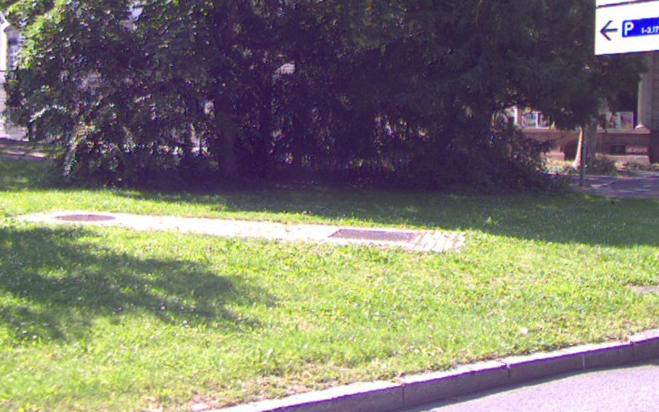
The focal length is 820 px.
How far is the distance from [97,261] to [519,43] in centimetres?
1326

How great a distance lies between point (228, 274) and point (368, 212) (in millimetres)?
5921

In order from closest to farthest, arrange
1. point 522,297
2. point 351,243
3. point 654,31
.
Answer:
point 522,297
point 351,243
point 654,31

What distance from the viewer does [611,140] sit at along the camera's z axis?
1888 inches

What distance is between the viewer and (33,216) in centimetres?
1037

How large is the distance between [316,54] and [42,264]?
14.7 meters

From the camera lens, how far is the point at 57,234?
28.5 ft

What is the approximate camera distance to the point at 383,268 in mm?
7982

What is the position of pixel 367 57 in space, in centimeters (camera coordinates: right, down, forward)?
(88, -345, 1997)

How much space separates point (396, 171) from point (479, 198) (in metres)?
4.00

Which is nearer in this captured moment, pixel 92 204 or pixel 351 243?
pixel 351 243

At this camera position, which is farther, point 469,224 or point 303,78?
point 303,78

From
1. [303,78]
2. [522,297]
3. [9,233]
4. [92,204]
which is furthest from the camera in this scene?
[303,78]

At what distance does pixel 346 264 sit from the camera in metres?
8.23

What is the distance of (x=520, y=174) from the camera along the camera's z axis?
21.1 meters

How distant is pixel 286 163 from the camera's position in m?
24.0

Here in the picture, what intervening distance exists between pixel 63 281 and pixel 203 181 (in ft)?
39.5

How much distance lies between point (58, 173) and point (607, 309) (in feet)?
41.2

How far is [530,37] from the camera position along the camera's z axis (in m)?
19.0

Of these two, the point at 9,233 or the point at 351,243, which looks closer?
the point at 9,233

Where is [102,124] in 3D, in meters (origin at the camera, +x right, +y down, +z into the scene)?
(-4.95, -1.69, 17.27)

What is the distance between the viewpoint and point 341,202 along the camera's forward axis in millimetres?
14565

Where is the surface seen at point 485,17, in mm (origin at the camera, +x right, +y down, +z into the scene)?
(3134, -3731, 17318)
